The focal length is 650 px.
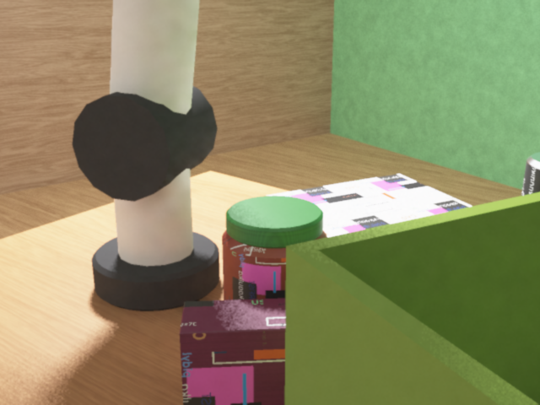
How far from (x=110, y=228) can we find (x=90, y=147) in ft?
0.775

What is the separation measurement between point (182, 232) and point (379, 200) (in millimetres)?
198

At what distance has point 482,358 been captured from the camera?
0.385m

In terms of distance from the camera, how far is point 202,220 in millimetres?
804

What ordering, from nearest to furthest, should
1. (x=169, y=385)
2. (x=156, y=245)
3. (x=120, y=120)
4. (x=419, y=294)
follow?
1. (x=419, y=294)
2. (x=169, y=385)
3. (x=120, y=120)
4. (x=156, y=245)

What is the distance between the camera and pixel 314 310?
0.957 ft

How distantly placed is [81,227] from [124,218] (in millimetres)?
211

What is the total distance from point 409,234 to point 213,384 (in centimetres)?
16.3

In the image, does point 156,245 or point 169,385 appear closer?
point 169,385

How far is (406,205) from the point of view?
25.23 inches

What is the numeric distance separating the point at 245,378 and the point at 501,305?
0.529ft

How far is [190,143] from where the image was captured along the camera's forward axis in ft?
1.882

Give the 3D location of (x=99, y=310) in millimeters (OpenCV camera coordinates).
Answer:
(-153, 97, 597)

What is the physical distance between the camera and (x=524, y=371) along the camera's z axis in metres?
0.410

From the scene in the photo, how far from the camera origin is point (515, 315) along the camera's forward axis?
1.272 ft

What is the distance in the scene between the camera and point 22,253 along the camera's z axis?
715mm

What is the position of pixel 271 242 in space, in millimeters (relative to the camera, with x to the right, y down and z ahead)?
(1, 27, 443)

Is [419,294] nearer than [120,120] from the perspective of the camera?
Yes

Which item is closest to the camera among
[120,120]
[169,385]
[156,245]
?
[169,385]

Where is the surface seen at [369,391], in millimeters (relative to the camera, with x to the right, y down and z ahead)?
(40, 76, 260)

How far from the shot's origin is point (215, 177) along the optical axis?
96.7 centimetres

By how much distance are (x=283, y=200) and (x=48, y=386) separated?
0.221m
